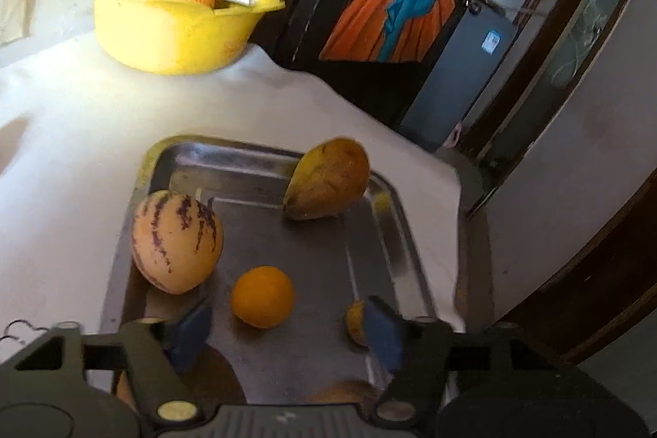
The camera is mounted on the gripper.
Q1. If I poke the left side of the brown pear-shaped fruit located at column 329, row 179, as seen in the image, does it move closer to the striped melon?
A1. no

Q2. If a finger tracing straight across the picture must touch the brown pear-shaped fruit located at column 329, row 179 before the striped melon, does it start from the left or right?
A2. right

